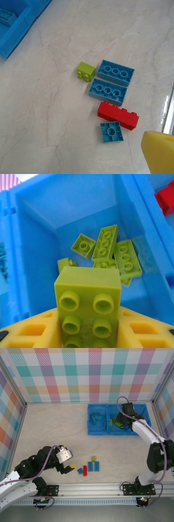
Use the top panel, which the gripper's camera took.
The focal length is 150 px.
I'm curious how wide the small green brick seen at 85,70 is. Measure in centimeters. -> 3.9 centimeters
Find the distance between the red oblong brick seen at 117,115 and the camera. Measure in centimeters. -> 24.4 centimeters
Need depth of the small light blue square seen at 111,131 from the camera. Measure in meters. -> 0.249 meters
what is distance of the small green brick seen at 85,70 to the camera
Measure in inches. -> 11.5 inches
